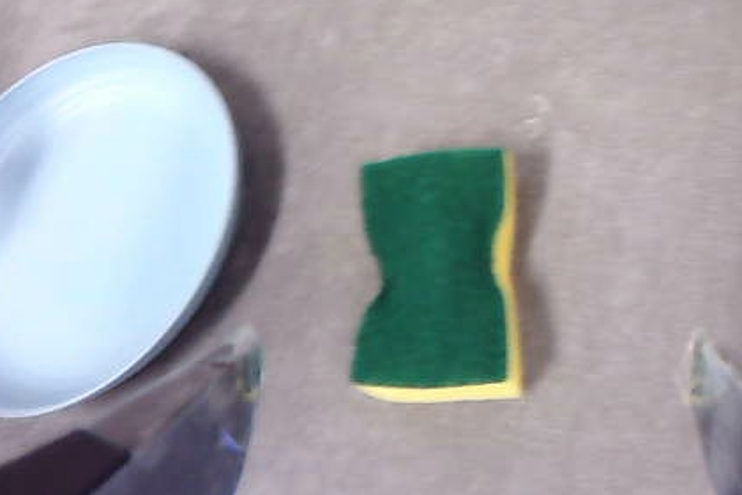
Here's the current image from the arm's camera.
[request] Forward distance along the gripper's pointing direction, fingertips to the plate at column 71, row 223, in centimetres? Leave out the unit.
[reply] 27.9
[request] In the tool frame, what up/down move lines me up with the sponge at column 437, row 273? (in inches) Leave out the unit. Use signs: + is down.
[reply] 2.8
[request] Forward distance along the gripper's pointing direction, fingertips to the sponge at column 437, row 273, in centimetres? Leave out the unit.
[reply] 17.6
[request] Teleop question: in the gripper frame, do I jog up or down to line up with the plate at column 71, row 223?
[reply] down
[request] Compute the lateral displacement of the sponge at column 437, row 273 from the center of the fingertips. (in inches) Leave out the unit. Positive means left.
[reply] 0.6
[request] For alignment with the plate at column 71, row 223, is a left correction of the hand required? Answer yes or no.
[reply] yes
